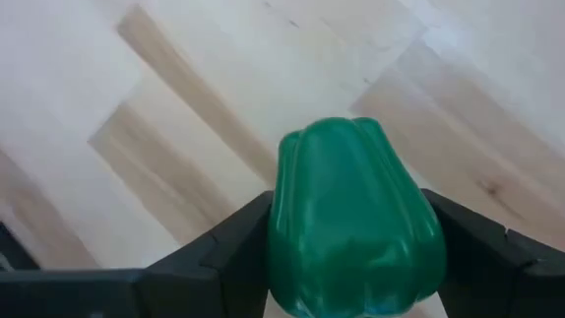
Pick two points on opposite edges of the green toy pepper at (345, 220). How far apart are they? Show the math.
Actual size ≈ 4.0 cm
Edge pixels: (270, 220), (437, 220)
Size in the image = 437 − 270 = 167 px
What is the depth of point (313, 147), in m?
0.076
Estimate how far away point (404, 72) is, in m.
0.117
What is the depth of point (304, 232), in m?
0.068
